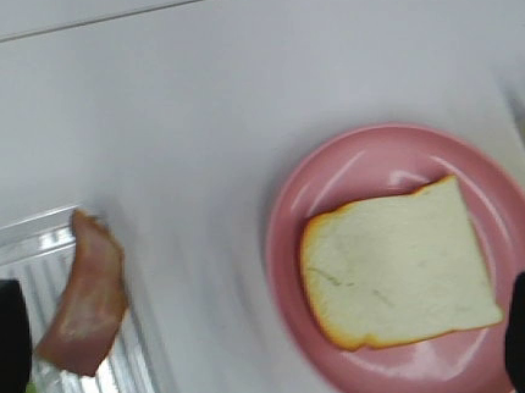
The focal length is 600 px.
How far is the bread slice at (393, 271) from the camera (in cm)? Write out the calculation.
True size ~ 13.0 cm
Edges: (307, 295), (478, 248)
Apparent size = sqrt((478 - 307)**2 + (295 - 248)**2) = 177 px
Depth = focal length * true size / apparent size = 600 * 13.0 / 177 = 44.1 cm
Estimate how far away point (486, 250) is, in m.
0.453
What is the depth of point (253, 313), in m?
0.424
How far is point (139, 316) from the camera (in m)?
0.411
